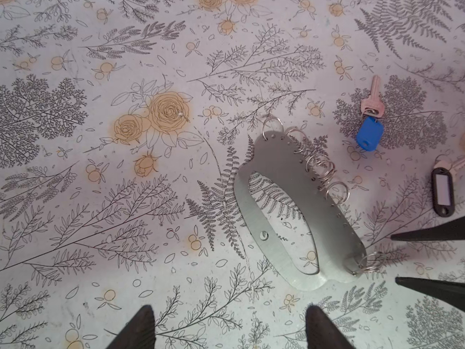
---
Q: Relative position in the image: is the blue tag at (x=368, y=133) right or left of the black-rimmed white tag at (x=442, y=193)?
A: left
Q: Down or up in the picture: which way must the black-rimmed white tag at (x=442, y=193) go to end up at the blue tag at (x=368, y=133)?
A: up
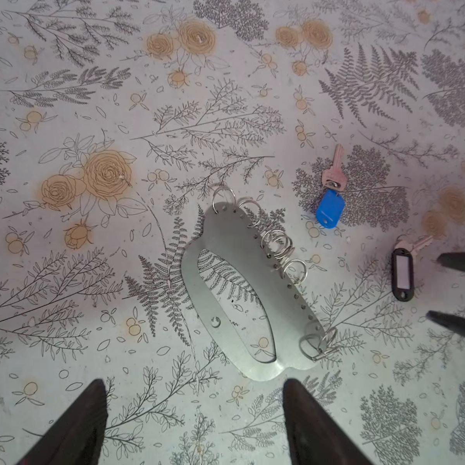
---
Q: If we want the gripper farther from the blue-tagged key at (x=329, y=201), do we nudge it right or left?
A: left
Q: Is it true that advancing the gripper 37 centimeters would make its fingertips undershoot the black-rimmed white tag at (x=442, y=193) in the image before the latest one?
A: no
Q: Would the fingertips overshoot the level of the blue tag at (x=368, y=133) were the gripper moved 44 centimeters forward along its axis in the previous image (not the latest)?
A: yes
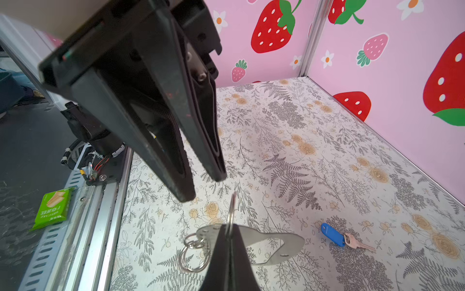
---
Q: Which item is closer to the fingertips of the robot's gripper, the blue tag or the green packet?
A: the blue tag
